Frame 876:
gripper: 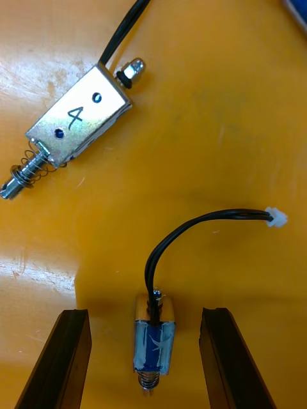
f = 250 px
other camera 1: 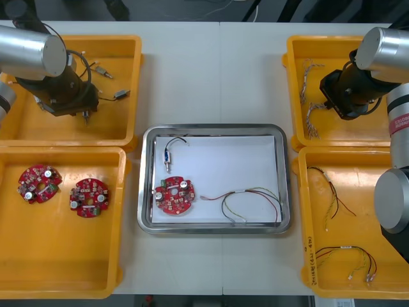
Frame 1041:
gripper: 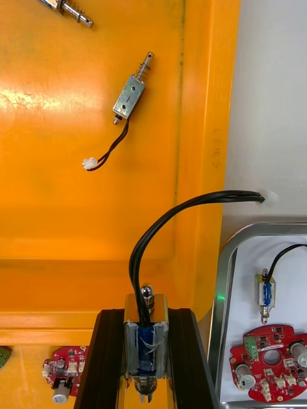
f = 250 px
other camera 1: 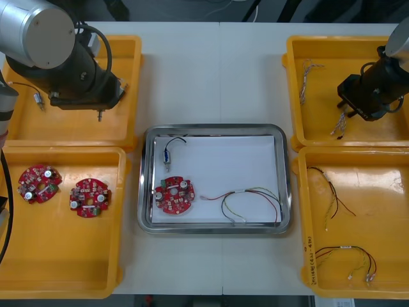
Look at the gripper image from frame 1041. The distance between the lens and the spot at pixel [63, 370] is 10.2 inches.
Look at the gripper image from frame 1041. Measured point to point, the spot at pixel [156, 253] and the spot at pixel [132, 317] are 5.8 inches apart.
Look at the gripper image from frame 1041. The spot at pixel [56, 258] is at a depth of 9.4 inches.
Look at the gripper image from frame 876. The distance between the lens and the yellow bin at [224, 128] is 3.4 inches.
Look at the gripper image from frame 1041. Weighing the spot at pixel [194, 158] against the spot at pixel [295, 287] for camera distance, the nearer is the spot at pixel [194, 158].
